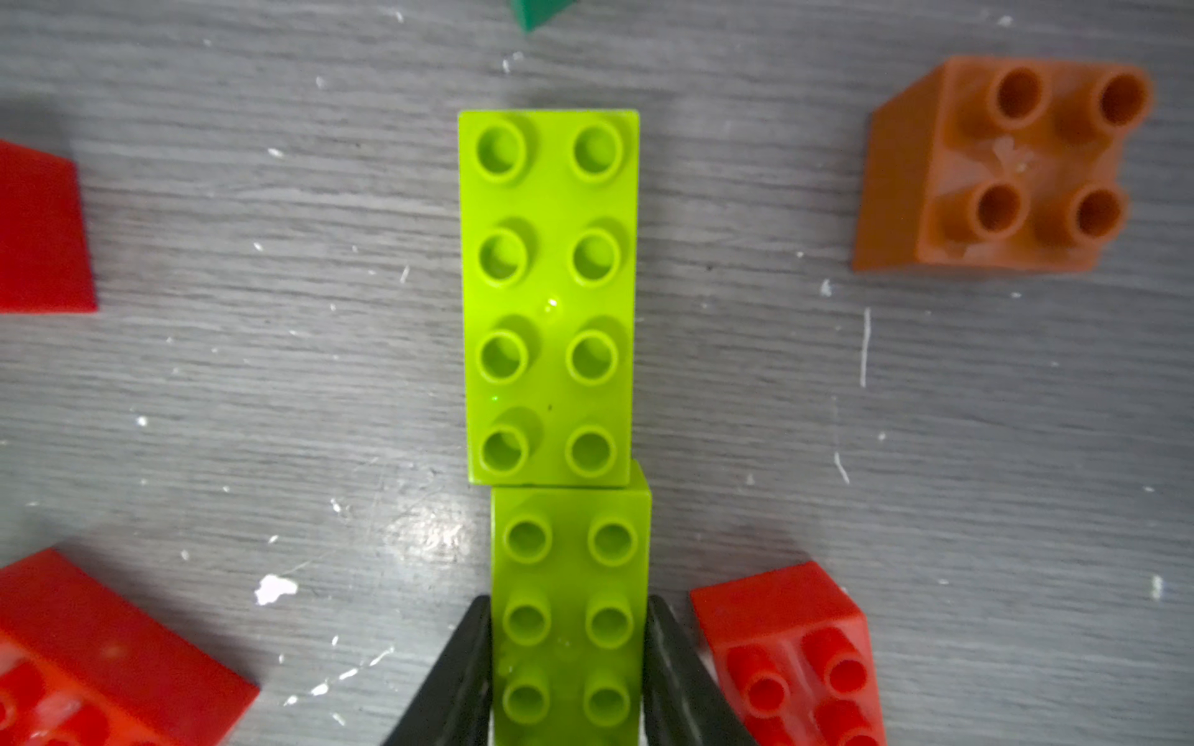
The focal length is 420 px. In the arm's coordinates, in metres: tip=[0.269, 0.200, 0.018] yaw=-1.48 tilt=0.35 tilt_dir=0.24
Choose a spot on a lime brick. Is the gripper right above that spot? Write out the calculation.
Lime brick: at (568, 582)
Where the gripper would land: (577, 614)
Offset right in the picture ~ -0.001 m
Offset up in the picture ~ 0.016 m
Picture right, in the arm's axes = (cos(yaw), sin(yaw)) = (cos(-1.48), sin(-1.48)) = (0.091, -0.996)
Picture up, in the arm's axes = (-sin(yaw), cos(yaw)) = (0.996, 0.091)
Move = offset right * picture right + offset up * picture up = -0.001 * (0.091, -0.996) + 0.016 * (0.996, 0.091) = (0.016, 0.002) m
New position = tip + move = (0.269, 0.200) + (0.016, 0.002) = (0.285, 0.202) m
Length of the move = sqrt(0.016**2 + 0.002**2) = 0.016 m
Lined up (within 0.02 m)? 0.016 < 0.02, so yes
